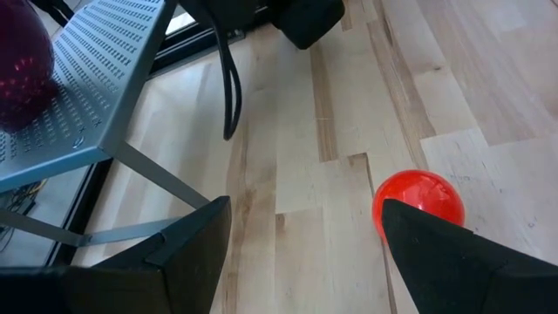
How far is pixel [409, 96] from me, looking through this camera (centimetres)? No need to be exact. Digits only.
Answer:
26
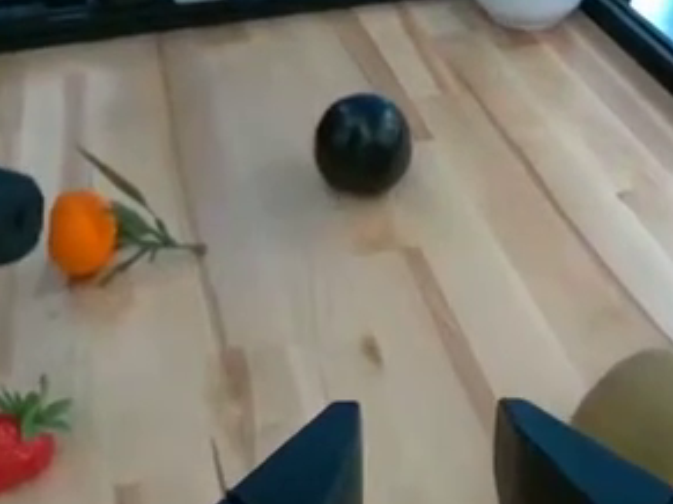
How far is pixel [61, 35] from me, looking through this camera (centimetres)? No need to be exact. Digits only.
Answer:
61
